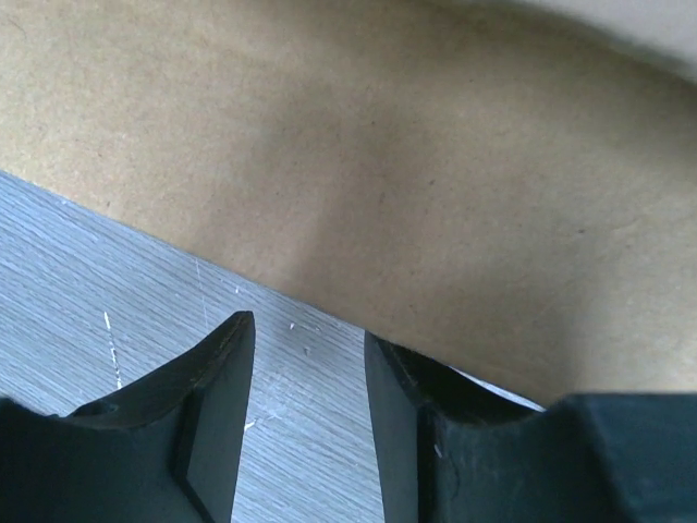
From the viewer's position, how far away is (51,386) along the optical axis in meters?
0.244

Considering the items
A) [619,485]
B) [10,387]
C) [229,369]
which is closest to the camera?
[619,485]

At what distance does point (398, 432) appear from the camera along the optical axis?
0.088 meters

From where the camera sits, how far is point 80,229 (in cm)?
24.7

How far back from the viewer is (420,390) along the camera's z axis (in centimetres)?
8.5

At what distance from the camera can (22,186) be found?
0.812 ft

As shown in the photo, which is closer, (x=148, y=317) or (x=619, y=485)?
(x=619, y=485)

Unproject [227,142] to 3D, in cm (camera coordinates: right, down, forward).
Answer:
(-2.8, -2.7, 10.6)

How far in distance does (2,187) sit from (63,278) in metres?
0.062

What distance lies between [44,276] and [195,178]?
0.195 m

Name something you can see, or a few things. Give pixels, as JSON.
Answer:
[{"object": "box wall", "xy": [405, 163]}]

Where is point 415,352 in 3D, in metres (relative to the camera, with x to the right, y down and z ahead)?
(0.015, 0.020, 0.105)

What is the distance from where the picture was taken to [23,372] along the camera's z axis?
9.60 inches

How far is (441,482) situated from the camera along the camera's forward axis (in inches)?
2.46

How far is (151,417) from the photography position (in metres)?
0.065

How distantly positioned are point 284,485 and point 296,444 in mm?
23

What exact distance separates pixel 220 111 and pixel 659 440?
3.95 inches

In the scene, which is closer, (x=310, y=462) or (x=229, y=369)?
(x=229, y=369)
